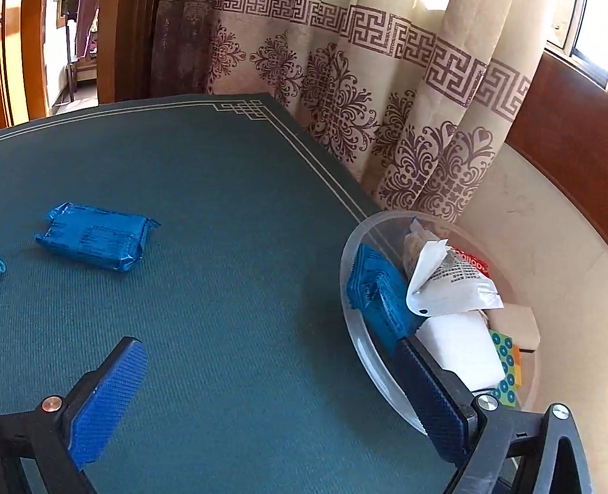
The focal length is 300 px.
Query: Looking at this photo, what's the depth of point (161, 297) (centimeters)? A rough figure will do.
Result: 19 centimetres.
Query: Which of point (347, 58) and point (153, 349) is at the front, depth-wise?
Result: Point (153, 349).
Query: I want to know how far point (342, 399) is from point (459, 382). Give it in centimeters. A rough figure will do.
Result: 12 centimetres.
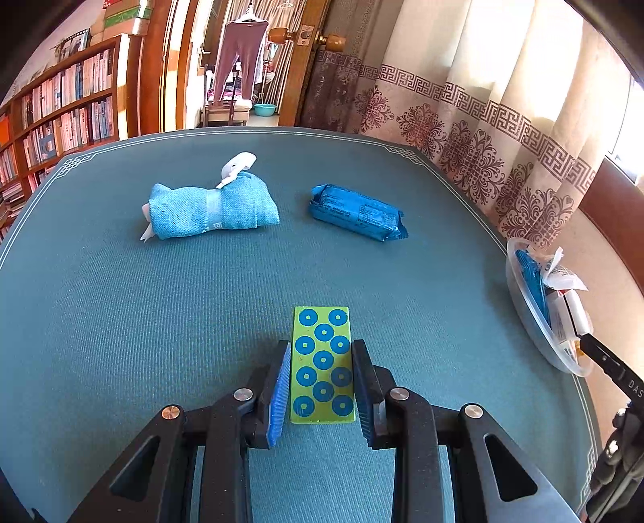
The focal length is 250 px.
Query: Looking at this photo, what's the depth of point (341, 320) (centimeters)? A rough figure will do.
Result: 12 centimetres.
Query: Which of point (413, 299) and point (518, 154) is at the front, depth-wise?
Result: Point (413, 299).
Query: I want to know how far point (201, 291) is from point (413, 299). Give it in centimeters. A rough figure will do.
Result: 17 centimetres.
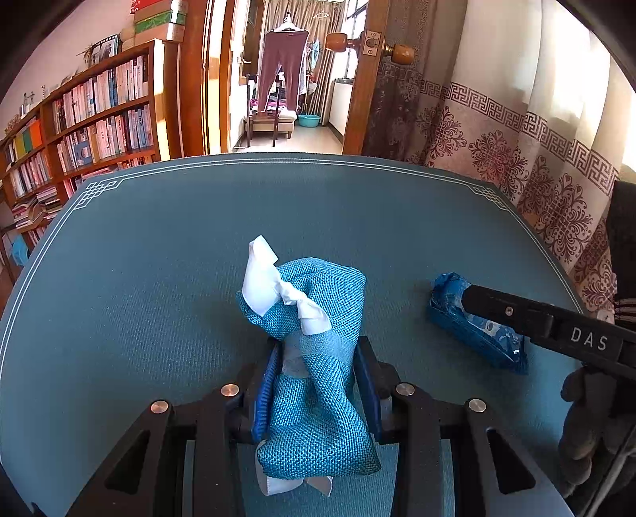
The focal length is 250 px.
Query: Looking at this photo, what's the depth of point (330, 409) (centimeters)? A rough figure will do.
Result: 8 centimetres.
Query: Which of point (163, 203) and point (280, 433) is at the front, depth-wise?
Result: Point (280, 433).
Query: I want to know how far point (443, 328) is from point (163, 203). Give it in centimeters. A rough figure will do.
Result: 28 centimetres.
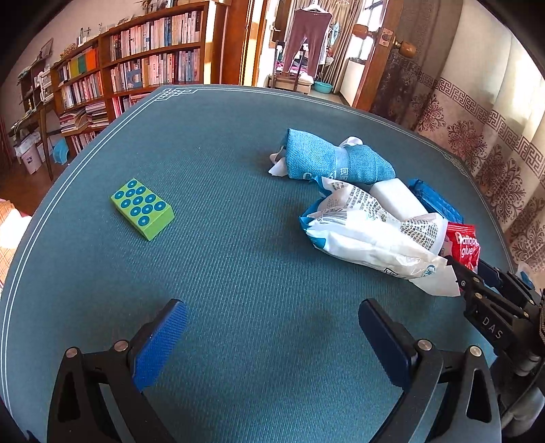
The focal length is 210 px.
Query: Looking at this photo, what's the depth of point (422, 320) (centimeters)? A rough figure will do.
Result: 13 centimetres.
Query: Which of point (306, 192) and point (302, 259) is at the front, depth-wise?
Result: Point (302, 259).
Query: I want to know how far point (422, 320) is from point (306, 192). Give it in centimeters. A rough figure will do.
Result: 15 centimetres.
